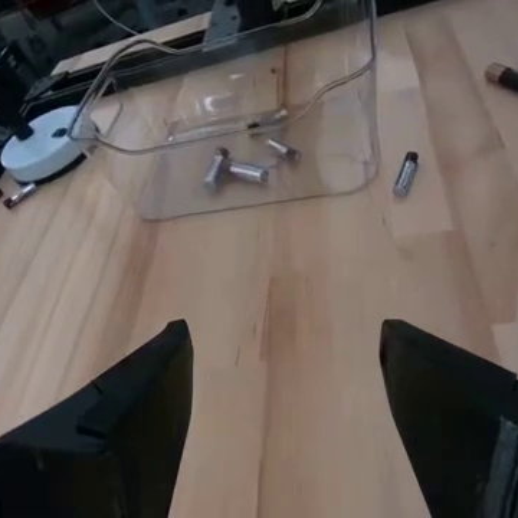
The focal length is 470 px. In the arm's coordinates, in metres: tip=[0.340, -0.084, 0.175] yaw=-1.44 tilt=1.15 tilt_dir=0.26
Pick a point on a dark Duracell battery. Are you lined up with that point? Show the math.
Dark Duracell battery: at (517, 81)
Going straight down, the gripper lands: below the image
Gap right in the image ≈ 0.198 m
Gap up in the image ≈ 0.321 m
Image right, in the arm's axes = (cos(yaw), sin(yaw)) = (cos(-1.44), sin(-1.44)) = (0.130, -0.991)
Image up, in the arm's axes = (-sin(yaw), cos(yaw)) = (0.991, 0.130)
Move = gap right × image right + gap up × image up = 0.198 × (0.130, -0.991) + 0.321 × (0.991, 0.130) = (0.344, -0.154) m
Goal = tip + move = (0.340, -0.084) + (0.344, -0.154) = (0.684, -0.238) m
Distance to move = √(0.344² + (-0.154)²) = 0.377 m
Lined up (within 0.02 m)? 0.377 ≥ 0.02, so no
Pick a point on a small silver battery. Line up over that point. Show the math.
Small silver battery: at (409, 167)
Going straight down, the gripper lands: below the image
Gap right in the image ≈ 0.089 m
Gap up in the image ≈ 0.250 m
Image right, in the arm's axes = (cos(yaw), sin(yaw)) = (cos(-1.44), sin(-1.44)) = (0.130, -0.991)
Image up, in the arm's axes = (-sin(yaw), cos(yaw)) = (0.991, 0.130)
Move = gap right × image right + gap up × image up = 0.089 × (0.130, -0.991) + 0.250 × (0.991, 0.130) = (0.259, -0.056) m
Goal = tip + move = (0.340, -0.084) + (0.259, -0.056) = (0.599, -0.140) m
Distance to move = √(0.259² + (-0.056)²) = 0.265 m
Lined up before moving (within 0.02 m)? 0.265 ≥ 0.02, so no
